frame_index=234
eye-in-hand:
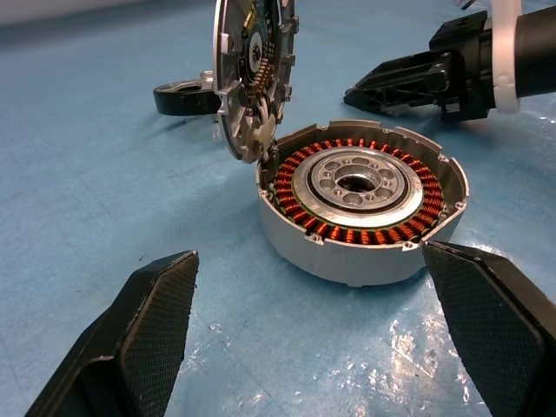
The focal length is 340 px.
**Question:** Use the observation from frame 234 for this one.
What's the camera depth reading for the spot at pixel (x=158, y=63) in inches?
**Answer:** 13.0

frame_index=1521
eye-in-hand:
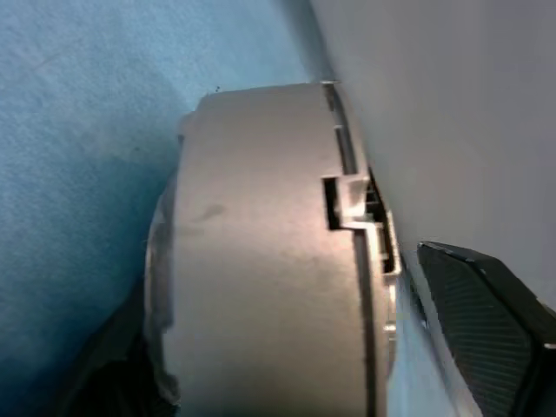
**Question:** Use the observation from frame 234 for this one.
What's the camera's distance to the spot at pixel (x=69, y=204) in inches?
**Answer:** 7.2

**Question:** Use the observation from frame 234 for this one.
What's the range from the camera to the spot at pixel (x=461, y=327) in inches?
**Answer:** 3.3

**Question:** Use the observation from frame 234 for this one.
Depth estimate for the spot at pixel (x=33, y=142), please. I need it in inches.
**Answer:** 9.0

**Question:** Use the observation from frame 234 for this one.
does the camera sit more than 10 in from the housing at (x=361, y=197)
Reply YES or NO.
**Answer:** NO

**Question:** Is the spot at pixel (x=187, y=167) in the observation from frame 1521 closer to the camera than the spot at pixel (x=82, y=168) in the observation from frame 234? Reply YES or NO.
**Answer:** YES

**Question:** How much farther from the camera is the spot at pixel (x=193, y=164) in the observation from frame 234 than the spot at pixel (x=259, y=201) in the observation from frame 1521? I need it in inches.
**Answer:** 5.8

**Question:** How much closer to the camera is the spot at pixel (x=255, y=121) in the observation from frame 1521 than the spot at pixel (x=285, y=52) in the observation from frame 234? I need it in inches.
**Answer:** 3.6

